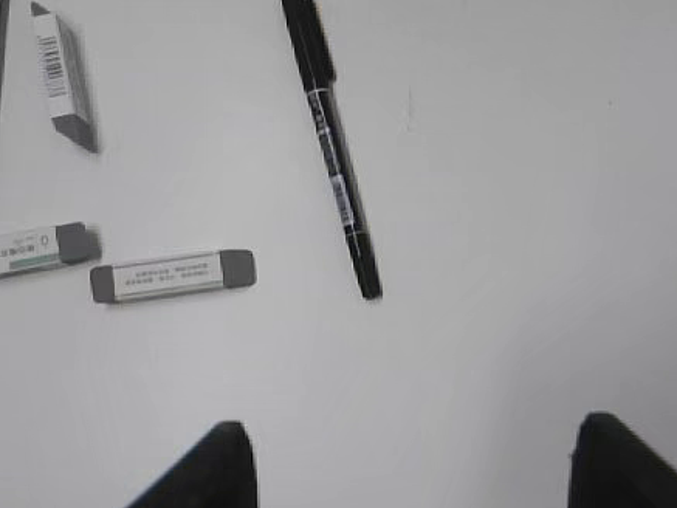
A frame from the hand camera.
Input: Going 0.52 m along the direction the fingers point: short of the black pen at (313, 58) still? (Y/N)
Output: N.
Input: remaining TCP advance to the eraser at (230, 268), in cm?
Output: 19.6 cm in the pointing direction.
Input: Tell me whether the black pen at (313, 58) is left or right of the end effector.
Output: Left, judging by the image.
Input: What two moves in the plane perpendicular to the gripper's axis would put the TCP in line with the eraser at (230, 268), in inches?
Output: Move 2.9 in left and 1.5 in down.
